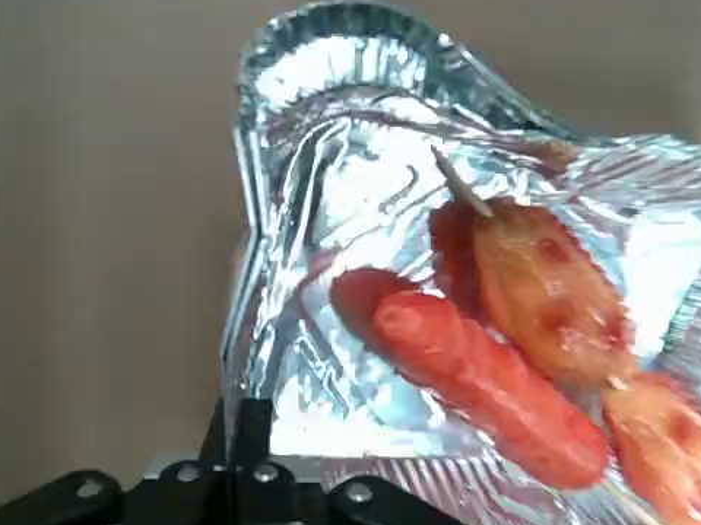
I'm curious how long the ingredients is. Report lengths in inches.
3.1 in.

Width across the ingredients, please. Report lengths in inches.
0.9 in.

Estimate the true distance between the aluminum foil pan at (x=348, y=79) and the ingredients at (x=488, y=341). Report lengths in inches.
3.4 in.

